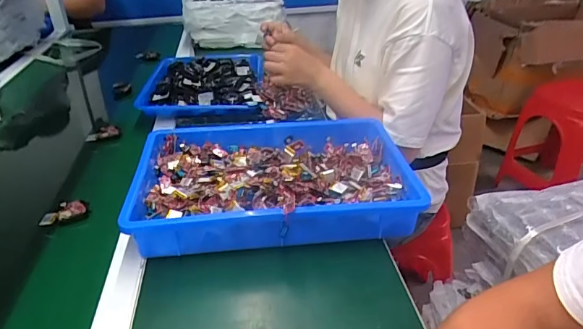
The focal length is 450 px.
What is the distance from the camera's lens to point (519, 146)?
183.1 centimetres

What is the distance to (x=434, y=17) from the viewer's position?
75.0cm

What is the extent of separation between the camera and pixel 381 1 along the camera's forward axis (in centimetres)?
83.1

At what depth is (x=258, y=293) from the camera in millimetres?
499

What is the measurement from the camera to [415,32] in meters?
0.755

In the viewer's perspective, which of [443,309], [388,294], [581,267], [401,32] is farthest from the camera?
[443,309]

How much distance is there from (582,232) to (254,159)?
0.505 meters

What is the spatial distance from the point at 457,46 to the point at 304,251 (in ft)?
1.569

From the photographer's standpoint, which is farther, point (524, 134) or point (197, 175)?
point (524, 134)

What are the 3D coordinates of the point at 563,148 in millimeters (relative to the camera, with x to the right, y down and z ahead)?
(957, -55, 1565)

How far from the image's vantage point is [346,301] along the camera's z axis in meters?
0.488

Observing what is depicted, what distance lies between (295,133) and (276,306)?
31.8cm

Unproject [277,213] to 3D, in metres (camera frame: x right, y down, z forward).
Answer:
(-0.016, 0.057, 0.519)

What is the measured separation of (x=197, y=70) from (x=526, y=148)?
150.1 cm

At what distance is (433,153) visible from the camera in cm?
91.5

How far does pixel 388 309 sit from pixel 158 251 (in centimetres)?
27.4

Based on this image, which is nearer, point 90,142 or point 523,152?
point 90,142

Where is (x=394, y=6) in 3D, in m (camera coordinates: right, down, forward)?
(0.182, -0.278, 0.784)

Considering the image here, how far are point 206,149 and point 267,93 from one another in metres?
0.223

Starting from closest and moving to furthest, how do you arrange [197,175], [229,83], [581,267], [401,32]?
[581,267], [197,175], [401,32], [229,83]

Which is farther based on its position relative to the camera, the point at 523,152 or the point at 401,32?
the point at 523,152

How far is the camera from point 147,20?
6.879 feet

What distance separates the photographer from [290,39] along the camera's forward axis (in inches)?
37.86
